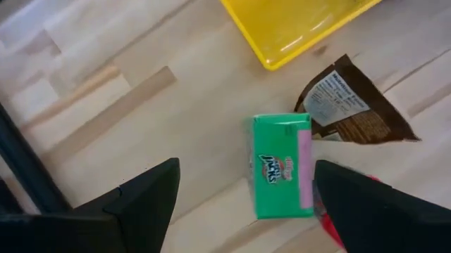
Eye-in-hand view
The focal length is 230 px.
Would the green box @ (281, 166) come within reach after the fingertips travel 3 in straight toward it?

Yes.

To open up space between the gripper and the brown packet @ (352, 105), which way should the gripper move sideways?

left

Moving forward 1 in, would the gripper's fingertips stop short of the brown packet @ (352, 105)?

Yes.

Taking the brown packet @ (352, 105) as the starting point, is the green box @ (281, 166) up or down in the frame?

down

